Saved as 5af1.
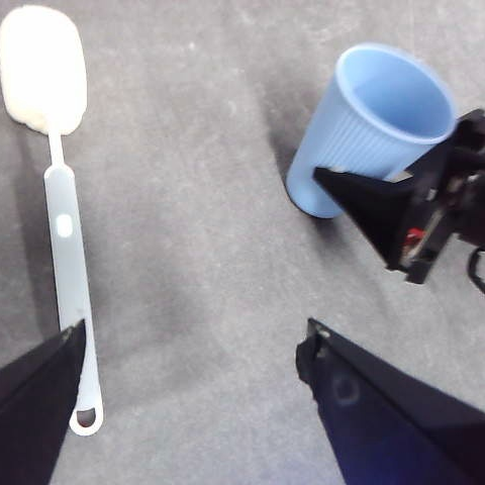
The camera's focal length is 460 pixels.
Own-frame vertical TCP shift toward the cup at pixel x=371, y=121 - up
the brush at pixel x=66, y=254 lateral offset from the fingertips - left 8 cm
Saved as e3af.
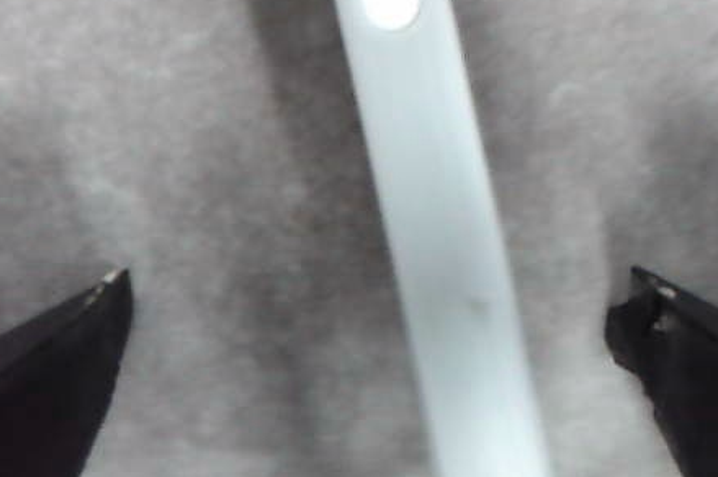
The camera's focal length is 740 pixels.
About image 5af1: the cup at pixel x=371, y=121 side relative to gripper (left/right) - right
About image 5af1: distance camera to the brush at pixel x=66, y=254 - 28 cm
